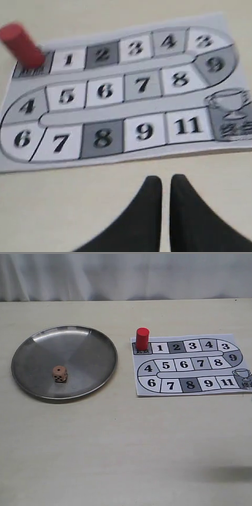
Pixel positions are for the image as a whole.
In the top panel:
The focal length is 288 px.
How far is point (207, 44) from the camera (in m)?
0.369
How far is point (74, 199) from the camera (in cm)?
27.6
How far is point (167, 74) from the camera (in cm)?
35.0
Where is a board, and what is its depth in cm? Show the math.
Location: (128, 94)
Edge pixels: (2, 105), (245, 79)
Apparent size = sqrt((245 - 2)^2 + (105 - 79)^2) = 244 px
Physical size ≈ 29.5 cm
Depth = focal length * physical size / apparent size = 288 * 29.5 / 244 = 34.8 cm
